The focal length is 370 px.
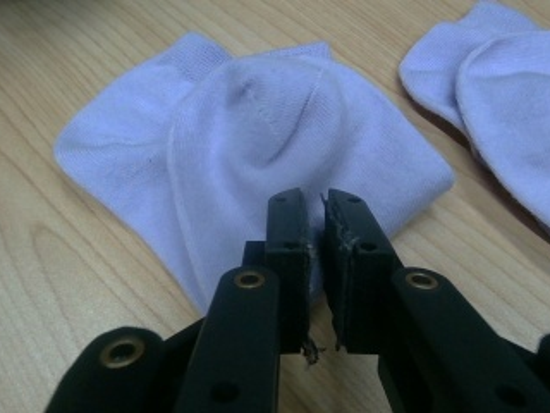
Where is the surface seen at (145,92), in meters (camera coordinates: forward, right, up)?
(0.134, -0.046, 0.041)

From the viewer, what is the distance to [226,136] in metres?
0.102

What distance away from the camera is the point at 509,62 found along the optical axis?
0.132 meters

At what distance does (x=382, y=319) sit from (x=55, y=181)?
0.111 meters

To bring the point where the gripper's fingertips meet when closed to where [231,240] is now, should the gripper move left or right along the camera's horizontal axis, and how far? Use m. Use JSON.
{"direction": "left", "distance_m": 0.020}

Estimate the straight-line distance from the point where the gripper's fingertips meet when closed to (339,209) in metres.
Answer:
0.028

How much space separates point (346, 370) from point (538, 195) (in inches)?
3.08

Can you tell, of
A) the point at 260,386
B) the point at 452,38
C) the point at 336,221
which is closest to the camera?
the point at 260,386

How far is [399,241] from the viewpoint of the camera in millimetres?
111

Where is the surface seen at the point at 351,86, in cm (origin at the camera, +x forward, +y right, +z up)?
(10.6, 2.2, 3.4)

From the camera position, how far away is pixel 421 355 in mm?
54

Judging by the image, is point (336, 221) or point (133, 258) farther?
point (133, 258)

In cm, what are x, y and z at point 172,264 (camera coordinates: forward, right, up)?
(10.6, -2.9, -1.6)

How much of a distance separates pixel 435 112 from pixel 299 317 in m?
0.094

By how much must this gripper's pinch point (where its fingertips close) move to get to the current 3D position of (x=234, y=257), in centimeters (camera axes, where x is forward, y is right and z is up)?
(-2.0, -1.9, -0.6)

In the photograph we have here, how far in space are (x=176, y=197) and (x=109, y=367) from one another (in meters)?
0.052

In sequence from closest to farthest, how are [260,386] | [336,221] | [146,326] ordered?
[260,386] → [336,221] → [146,326]

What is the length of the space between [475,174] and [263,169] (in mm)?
78

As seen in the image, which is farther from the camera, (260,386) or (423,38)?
(423,38)

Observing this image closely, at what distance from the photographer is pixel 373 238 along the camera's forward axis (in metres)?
0.075

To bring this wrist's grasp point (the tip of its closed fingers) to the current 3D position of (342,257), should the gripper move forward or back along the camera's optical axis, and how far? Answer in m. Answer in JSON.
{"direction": "back", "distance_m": 0.037}

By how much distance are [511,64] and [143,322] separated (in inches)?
5.86

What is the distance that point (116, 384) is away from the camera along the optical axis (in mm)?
51

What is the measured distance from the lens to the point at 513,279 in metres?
0.112

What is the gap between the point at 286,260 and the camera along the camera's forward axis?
0.073 metres

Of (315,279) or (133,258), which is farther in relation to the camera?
(133,258)

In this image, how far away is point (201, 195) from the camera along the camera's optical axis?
0.098 m
